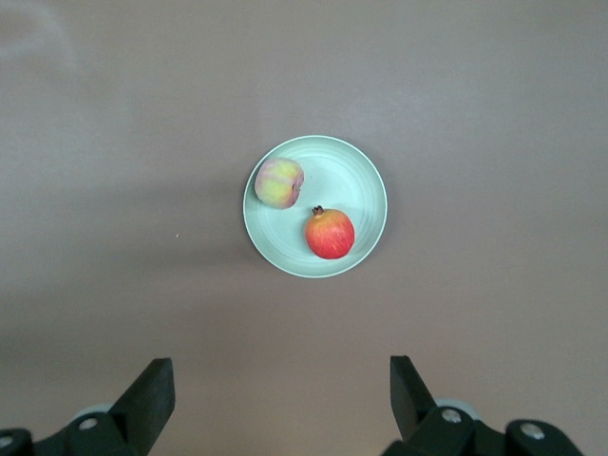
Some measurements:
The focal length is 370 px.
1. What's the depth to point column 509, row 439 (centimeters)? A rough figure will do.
Approximately 10 centimeters.
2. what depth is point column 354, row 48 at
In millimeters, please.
It's 546 millimeters away.
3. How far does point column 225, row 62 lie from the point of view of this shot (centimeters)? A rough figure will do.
About 55 centimeters.
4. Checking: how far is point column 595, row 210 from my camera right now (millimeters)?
Somewhere near 585 millimeters.
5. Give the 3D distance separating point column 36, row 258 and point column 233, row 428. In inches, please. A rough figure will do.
About 18 inches, straight-line.
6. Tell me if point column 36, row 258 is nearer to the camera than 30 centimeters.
No.
